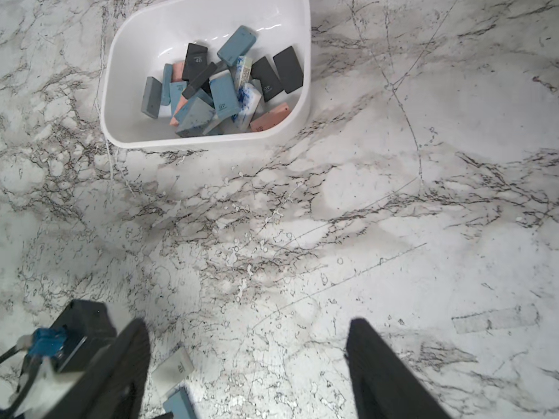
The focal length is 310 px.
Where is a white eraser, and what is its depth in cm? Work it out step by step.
Pixel: (173, 367)
Edge pixels: (155, 388), (188, 356)
Size in the image = √((188 - 155)² + (388 - 356)²) = 46 px
Real size ≈ 5.0 cm
Depth = focal length · real size / size in the image = 310 · 5.0 / 46 = 33.7 cm
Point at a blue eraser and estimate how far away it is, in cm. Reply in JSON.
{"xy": [182, 417], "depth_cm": 30.9}
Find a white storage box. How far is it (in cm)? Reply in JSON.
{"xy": [201, 8], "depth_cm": 36.2}
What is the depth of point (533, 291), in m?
0.241
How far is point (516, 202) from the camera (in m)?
0.256
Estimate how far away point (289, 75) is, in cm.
35.0
